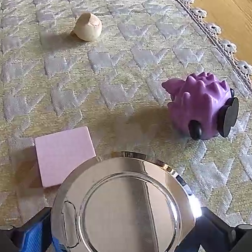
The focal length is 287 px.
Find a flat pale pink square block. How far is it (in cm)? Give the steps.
Position in the image: (64, 154)
Edges: (38, 163), (94, 149)
Span in pixels = sqrt((94 - 38)^2 + (163 - 149)^2) = 58 px
Actual span ≈ 4.2 cm
Distance from the camera = focal length * actual span / span in pixels = 287 * 4.2 / 58 = 20.8 cm
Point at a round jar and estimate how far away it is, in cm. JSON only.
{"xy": [128, 217], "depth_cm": 12.3}
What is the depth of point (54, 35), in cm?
29.0
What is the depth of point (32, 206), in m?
0.191
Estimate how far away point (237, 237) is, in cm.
10.0
